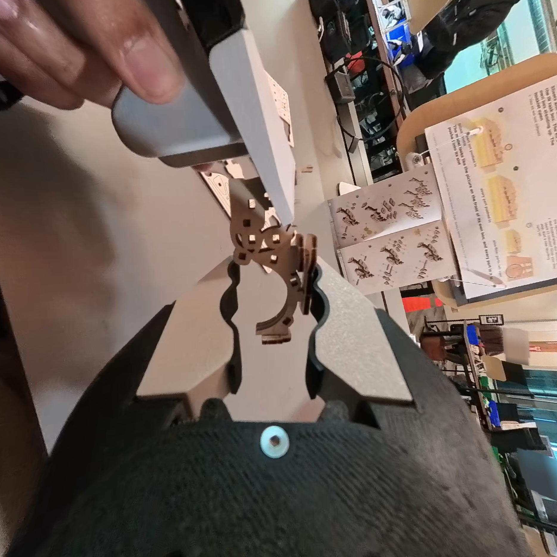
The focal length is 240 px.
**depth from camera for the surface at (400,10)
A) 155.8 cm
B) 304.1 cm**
A

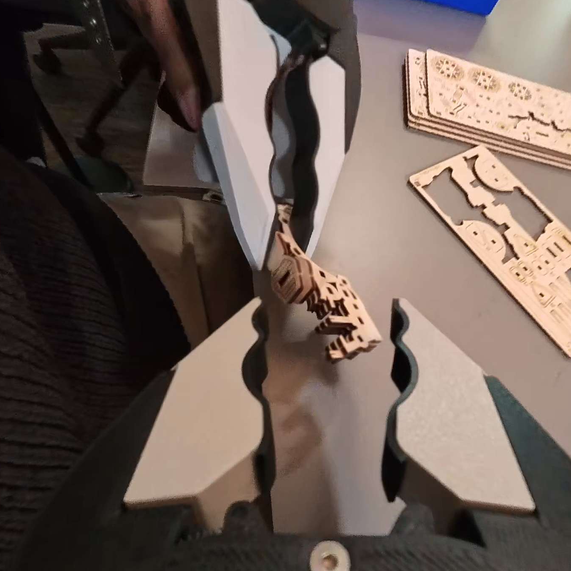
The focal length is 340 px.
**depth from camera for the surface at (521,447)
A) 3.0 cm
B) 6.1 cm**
B

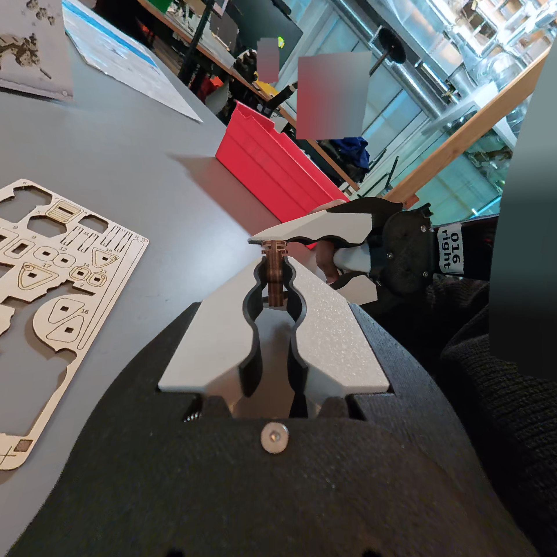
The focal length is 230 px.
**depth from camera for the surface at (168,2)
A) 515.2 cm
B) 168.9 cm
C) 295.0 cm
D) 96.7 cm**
B

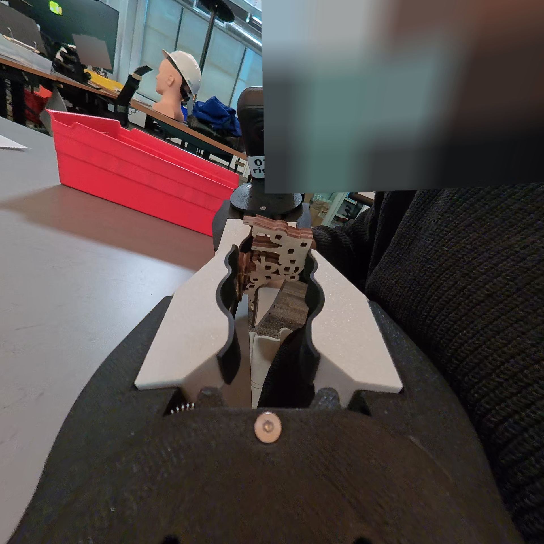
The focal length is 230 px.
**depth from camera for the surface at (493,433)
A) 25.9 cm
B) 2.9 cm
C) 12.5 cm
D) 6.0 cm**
C

